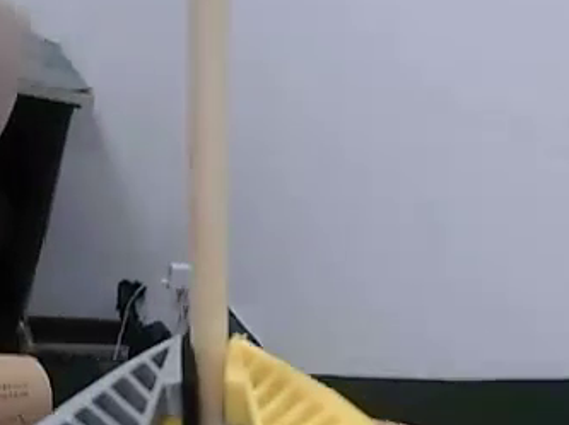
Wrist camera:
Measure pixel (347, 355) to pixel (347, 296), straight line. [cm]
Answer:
8.3 centimeters.
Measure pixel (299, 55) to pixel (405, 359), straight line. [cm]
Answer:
50.7 centimeters.
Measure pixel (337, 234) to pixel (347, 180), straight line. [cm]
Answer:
8.1 centimeters.
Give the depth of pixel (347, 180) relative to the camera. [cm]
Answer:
110.5 centimeters.
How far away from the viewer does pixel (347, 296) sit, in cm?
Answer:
109.1 centimeters.
